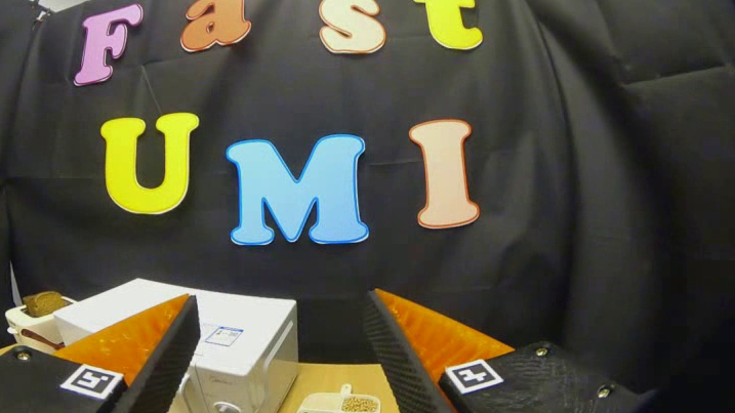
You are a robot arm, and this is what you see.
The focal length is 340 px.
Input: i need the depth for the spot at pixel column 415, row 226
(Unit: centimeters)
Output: Depth: 79.0 centimeters.
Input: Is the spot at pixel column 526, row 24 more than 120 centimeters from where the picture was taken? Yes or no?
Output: no
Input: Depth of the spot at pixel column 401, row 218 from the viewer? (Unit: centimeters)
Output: About 78.8 centimeters.
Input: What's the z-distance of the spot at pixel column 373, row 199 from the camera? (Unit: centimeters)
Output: Roughly 78.1 centimeters from the viewpoint.
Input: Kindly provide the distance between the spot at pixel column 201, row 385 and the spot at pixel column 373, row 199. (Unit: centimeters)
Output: My estimate is 57.4 centimeters.
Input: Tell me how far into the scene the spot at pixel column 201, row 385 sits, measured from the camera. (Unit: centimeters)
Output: 36.1 centimeters.
